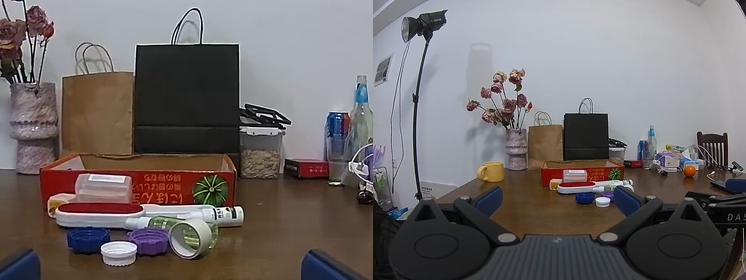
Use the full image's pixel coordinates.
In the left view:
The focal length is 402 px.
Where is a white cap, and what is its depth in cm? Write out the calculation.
Pixel: (119, 252)
Edges: (100, 254), (137, 254)
Span in the image = 137 − 100 = 37 px
Physical span ≈ 4.0 cm
Distance = focal length × physical span ÷ span in the image = 402 × 4.0 ÷ 37 = 43.5 cm
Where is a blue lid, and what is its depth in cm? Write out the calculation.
Pixel: (88, 239)
Edges: (66, 241), (109, 241)
Span in the image = 109 − 66 = 43 px
Physical span ≈ 5.1 cm
Distance = focal length × physical span ÷ span in the image = 402 × 5.1 ÷ 43 = 47.7 cm
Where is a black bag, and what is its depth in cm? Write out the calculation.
Pixel: (186, 100)
Edges: (134, 85), (238, 85)
Span in the image = 238 − 134 = 104 px
Physical span ≈ 25.2 cm
Distance = focal length × physical span ÷ span in the image = 402 × 25.2 ÷ 104 = 97.4 cm
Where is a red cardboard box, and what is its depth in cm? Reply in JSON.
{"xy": [139, 181], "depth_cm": 64.6}
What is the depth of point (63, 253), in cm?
46.9
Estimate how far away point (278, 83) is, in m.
1.029
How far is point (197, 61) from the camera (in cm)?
94.0
